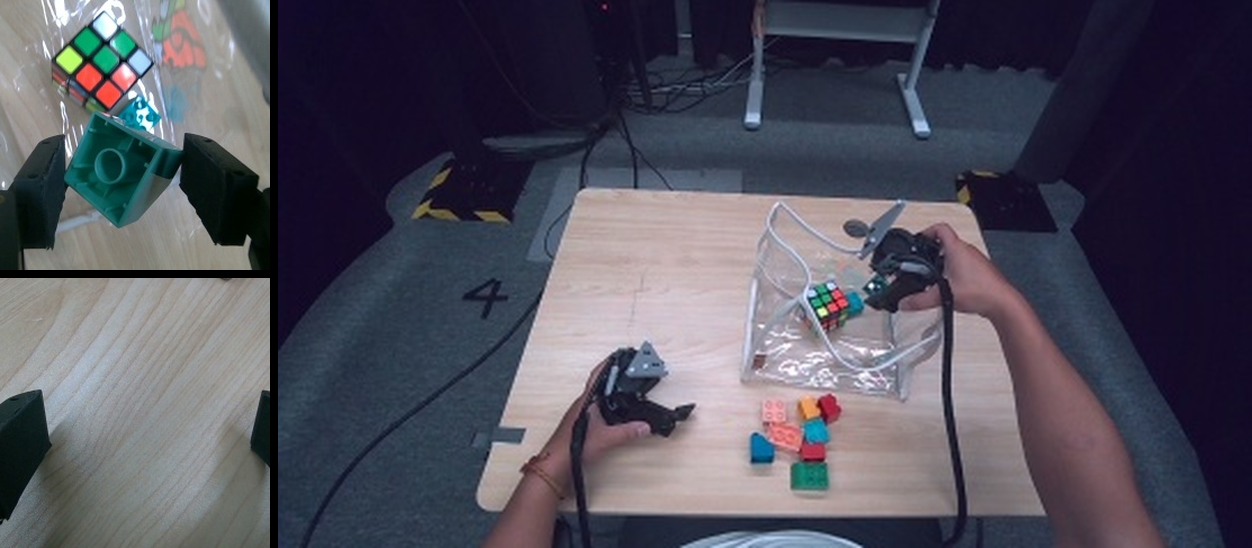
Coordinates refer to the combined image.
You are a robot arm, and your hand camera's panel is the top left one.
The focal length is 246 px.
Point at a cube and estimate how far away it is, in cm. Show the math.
Position in the image: (101, 62)
Edges: (71, 39), (125, 93)
Size in the image = √((125 − 71)² + (93 − 39)²) = 76 px
Physical size ≈ 5.4 cm
Distance from the camera = focal length × physical size / size in the image = 246 × 5.4 / 76 = 17.5 cm
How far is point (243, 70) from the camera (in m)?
0.280
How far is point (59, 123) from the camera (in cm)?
22.8
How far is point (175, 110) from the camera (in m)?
0.258
